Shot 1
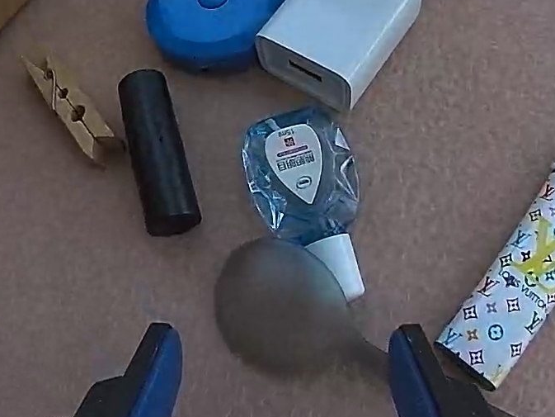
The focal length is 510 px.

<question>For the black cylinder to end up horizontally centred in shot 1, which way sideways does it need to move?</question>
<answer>right</answer>
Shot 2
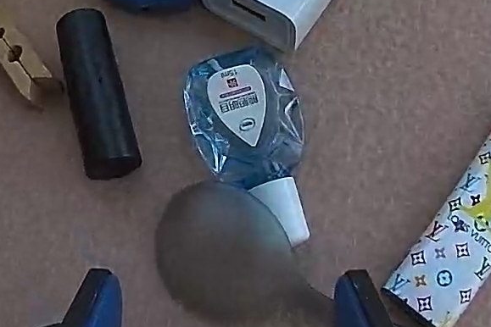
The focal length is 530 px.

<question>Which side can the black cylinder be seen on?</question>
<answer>left</answer>
